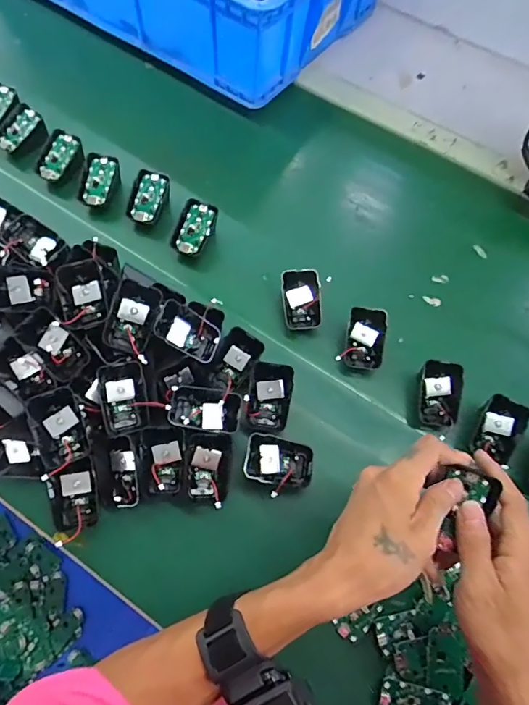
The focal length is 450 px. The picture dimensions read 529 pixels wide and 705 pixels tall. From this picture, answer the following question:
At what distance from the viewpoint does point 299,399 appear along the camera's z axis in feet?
1.701

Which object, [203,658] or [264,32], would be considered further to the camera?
[264,32]

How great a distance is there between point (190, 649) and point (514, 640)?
0.719ft

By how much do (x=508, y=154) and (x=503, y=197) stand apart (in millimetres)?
58

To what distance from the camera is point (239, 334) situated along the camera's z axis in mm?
476

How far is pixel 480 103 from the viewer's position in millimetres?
726

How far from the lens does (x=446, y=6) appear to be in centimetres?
78.7

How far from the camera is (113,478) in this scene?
44.6cm

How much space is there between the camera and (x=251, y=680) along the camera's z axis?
0.300 metres

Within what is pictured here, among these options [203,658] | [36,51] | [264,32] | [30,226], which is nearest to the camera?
[203,658]

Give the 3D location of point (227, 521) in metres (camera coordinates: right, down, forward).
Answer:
(-0.037, 0.171, 0.451)

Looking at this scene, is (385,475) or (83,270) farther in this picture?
(83,270)

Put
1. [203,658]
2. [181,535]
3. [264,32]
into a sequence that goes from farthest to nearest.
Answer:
[264,32]
[181,535]
[203,658]

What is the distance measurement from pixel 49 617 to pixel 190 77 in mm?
902

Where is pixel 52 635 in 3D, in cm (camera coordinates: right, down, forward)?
(-34.3, 45.9, 72.2)

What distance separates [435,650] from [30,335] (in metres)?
0.474

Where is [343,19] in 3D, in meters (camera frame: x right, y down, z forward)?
(0.131, -0.554, 0.742)

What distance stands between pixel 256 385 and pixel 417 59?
75.9cm

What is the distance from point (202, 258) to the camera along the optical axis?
22.95 inches

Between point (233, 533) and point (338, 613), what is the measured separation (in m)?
0.176

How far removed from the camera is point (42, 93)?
32.34 inches

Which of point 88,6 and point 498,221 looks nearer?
point 498,221

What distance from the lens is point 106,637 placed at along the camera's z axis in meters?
0.725
